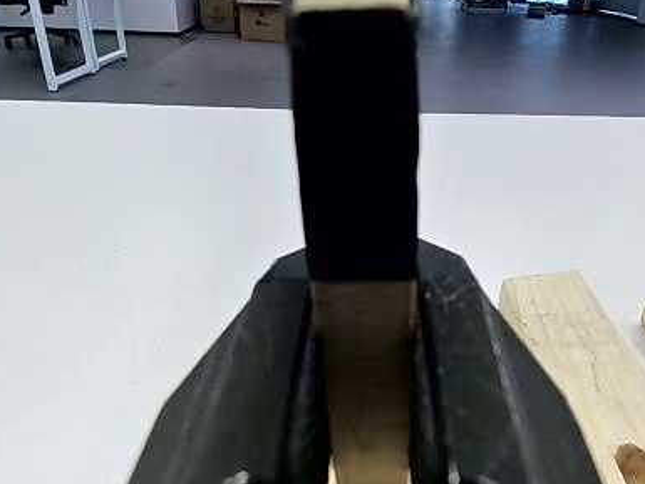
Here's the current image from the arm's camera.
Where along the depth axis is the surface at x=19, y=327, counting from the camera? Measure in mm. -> 209 mm
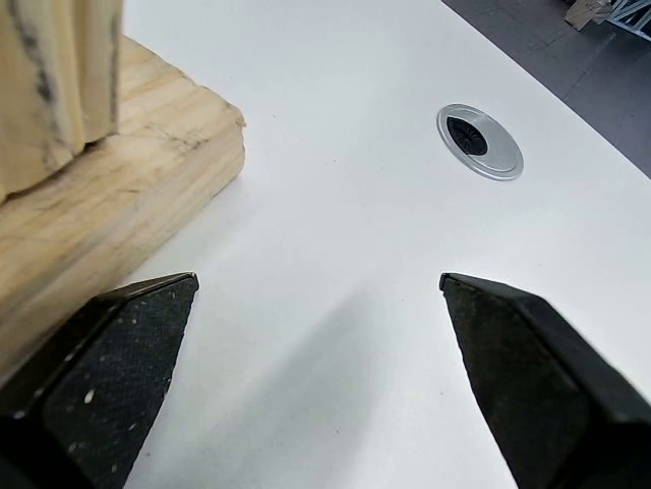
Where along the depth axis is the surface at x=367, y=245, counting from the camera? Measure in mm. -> 132 mm
